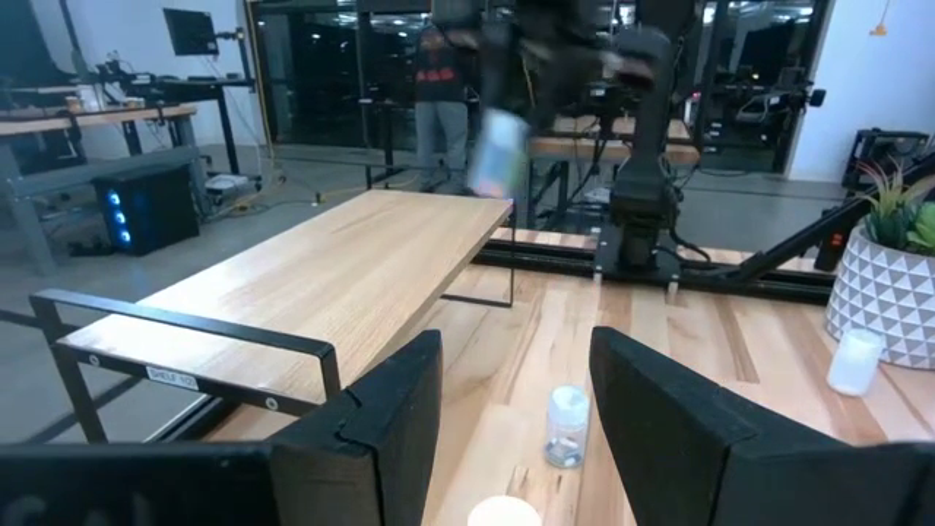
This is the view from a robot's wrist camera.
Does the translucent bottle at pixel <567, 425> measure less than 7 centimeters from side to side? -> yes
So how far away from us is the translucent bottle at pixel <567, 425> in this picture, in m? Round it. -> 0.37 meters
